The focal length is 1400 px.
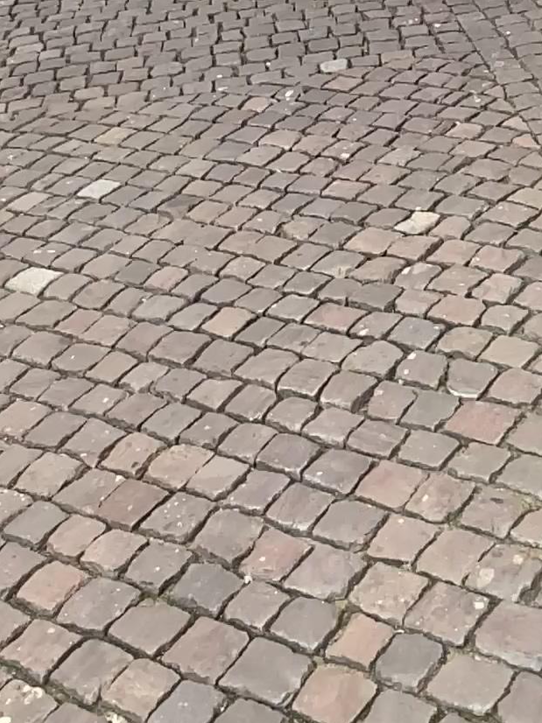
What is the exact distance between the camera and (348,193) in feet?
11.4

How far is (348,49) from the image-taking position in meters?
4.44

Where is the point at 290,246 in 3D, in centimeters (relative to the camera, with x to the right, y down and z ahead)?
(4, -27, 328)

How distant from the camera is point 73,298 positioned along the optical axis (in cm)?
325

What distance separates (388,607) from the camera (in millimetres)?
2189

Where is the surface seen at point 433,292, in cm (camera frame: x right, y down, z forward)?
(35, -15, 298)

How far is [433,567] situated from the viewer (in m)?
2.24

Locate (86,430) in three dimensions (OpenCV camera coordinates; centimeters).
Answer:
(-36, 13, 277)

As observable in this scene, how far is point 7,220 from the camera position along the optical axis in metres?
3.70

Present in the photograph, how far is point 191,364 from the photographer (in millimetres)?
2909

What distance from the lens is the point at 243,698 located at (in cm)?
208

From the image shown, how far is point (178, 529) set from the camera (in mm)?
2450
